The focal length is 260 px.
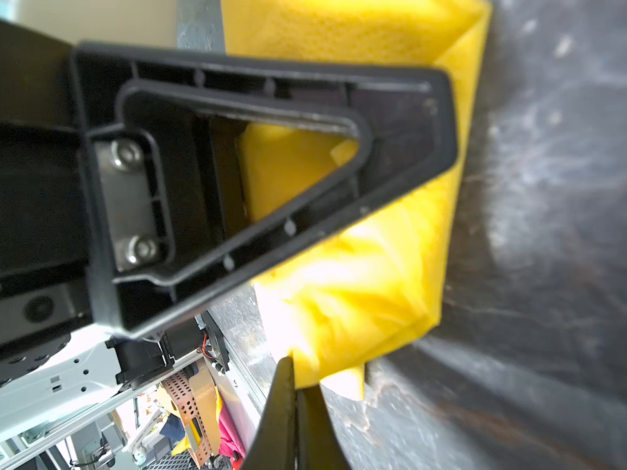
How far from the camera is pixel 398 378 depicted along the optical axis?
9.2 centimetres

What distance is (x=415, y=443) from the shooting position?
9.6 centimetres

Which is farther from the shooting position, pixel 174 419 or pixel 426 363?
pixel 174 419

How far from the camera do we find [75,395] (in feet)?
0.958

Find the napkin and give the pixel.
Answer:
(375, 285)

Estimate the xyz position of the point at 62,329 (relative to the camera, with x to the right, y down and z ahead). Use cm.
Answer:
(-6.5, 2.3, 6.4)

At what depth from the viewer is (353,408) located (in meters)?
0.125

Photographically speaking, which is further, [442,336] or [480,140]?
[442,336]

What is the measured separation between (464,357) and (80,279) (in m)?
0.101

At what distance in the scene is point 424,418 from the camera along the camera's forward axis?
8.8 cm

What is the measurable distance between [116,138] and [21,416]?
384 millimetres

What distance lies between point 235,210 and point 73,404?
1.260 ft

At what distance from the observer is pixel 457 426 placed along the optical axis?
0.257 feet

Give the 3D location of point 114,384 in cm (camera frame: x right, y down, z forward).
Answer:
(-25.3, 17.7, 32.3)

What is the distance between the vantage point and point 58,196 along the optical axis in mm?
57

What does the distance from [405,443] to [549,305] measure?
0.257 ft

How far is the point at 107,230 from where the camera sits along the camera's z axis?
5.6cm

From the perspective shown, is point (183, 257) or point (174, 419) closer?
point (183, 257)
